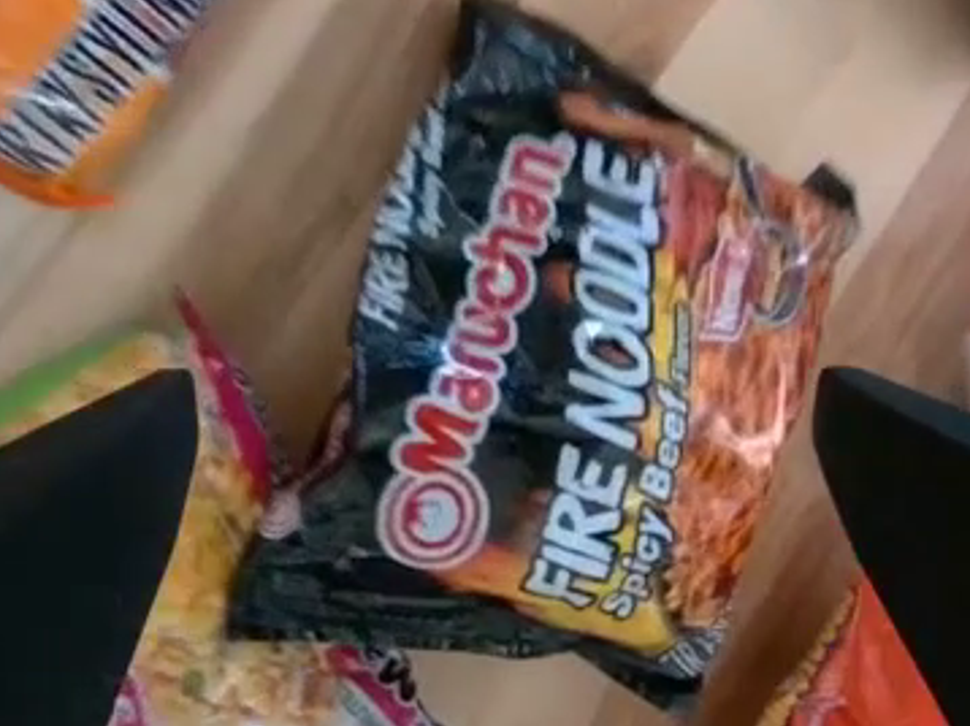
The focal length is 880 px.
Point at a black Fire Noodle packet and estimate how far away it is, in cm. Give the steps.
Pixel: (567, 399)
Edge pixels: (464, 652), (670, 107)
Span in the image = √((670 - 464)² + (652 - 107)²) = 583 px
Actual span ≈ 12.6 cm
Distance = focal length × actual span / span in the image = 880 × 12.6 / 583 = 19.0 cm
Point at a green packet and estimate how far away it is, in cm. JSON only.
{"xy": [212, 608], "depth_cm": 16.9}
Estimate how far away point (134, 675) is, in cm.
16.2
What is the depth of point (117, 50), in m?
0.156
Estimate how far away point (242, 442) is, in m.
0.175
